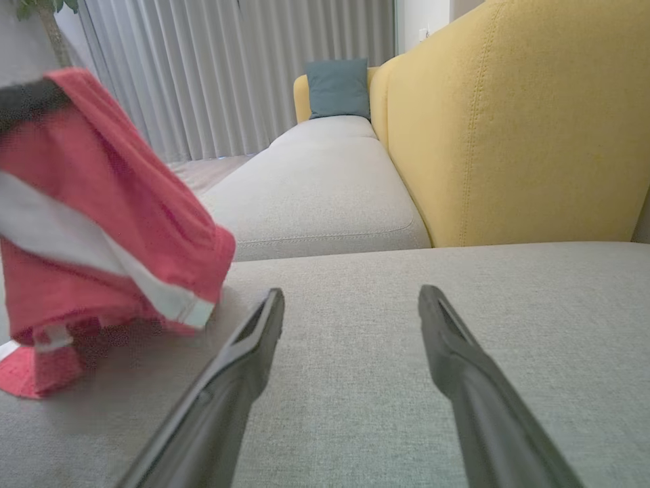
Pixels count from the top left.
Looking at this photo, what's the depth of the spot at (302, 347)? Round it. Reply in plain English. The spot at (302, 347) appears at a camera distance of 0.26m.
Of the two, the spot at (510, 280) and the spot at (116, 31), which is closest to the camera? Reply in plain English. Comparing the spot at (510, 280) with the spot at (116, 31), the nearer to the camera is the spot at (510, 280).
Depth reading at the spot at (585, 291)? Round it. Reply in plain English. The photo places the spot at (585, 291) at a depth of 0.29m.
Work out how far the spot at (140, 108) is from the camera's viewpoint. Round it. Reply in plain English. The spot at (140, 108) sits 3.65m from the camera.
